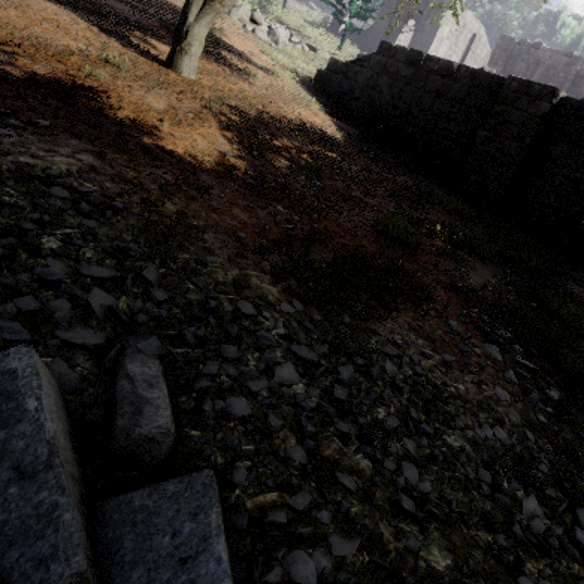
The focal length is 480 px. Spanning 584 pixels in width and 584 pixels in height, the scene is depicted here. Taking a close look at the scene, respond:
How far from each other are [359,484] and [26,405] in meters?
1.87

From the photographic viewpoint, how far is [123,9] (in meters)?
11.2

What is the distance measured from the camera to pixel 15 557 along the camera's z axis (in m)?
1.92

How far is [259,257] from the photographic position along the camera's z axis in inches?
198

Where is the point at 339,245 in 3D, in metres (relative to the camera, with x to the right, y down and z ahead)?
(0.58, -0.55, 5.48)

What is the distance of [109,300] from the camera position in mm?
3644

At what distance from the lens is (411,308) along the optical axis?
5.25m

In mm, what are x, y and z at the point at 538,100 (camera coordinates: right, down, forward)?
(5457, -4238, 9639)

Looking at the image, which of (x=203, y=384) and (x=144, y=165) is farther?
(x=144, y=165)

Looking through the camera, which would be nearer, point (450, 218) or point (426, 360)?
point (426, 360)

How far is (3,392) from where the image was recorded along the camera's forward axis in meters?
2.31

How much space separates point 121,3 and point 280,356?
11305mm

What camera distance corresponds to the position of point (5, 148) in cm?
471

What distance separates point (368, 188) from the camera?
8515mm

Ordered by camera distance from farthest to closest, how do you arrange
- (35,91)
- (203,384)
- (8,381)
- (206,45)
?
(206,45) → (35,91) → (203,384) → (8,381)

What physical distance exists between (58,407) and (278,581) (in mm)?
1363

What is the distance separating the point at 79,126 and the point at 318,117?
6.88 meters

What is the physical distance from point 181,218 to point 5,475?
10.9ft

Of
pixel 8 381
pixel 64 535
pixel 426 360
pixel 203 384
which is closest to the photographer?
pixel 64 535

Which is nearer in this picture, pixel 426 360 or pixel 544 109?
pixel 426 360

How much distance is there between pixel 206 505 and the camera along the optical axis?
2290mm

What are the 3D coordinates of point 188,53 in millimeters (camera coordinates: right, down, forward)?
(-1811, -4378, 8882)

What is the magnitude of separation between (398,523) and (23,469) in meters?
1.97
